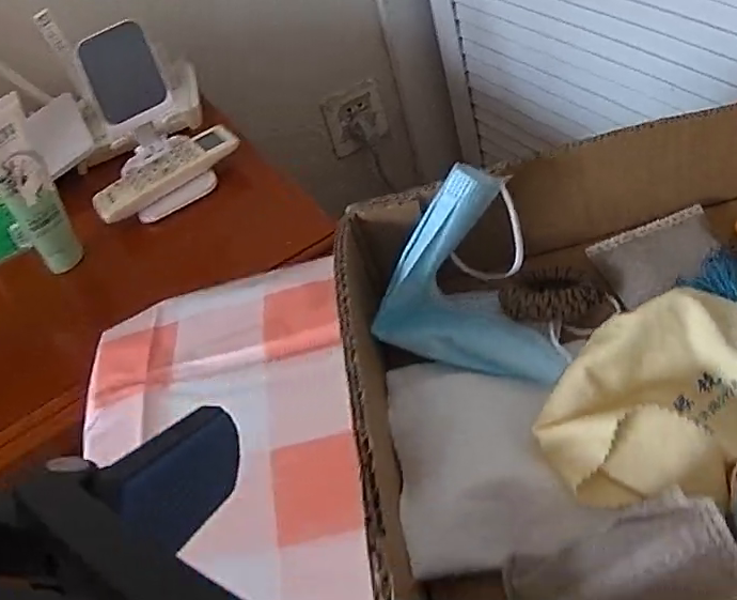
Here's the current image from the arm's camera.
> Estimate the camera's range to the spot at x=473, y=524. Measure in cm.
The camera is 28.0 cm from the spot at x=473, y=524.
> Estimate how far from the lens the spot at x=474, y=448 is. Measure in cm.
The spot at x=474, y=448 sits about 30.1 cm away.
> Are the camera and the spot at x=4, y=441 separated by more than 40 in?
No.
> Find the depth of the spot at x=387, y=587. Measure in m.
Looks like 0.230 m.
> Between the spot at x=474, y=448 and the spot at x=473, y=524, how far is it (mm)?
Around 33 mm.
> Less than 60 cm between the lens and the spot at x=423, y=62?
No.
